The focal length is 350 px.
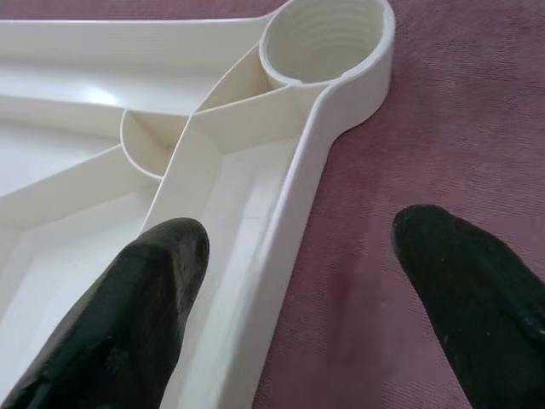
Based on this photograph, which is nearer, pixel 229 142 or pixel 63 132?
pixel 229 142

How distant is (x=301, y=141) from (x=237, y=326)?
0.063 m

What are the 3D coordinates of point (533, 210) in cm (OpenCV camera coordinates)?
(9.4, 0.3, 12.5)

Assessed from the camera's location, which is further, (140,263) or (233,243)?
(233,243)

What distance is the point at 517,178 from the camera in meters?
0.131

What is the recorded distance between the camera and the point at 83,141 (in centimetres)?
21.9

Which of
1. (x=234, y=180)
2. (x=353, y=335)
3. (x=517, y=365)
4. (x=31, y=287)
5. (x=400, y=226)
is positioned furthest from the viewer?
(x=31, y=287)

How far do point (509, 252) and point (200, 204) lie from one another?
0.414ft

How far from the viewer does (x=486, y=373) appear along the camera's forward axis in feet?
0.209

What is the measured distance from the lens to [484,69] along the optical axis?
0.152 meters

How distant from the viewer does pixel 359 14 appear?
0.159 m

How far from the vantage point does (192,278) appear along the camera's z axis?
0.089m

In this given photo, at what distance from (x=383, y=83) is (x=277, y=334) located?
114 millimetres

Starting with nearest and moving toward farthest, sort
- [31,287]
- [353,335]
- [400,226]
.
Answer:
[400,226] < [353,335] < [31,287]

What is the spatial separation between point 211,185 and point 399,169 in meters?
0.087

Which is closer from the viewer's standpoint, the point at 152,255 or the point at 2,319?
the point at 152,255

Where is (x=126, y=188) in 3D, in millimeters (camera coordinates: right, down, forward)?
(-82, -8, 189)

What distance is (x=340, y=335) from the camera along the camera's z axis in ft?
0.429

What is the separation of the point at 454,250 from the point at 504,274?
12 mm

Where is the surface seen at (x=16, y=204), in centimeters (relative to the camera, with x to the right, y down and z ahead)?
(-14.9, 0.0, 19.7)

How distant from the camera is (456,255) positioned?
2.82 inches

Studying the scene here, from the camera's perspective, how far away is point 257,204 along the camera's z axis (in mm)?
152
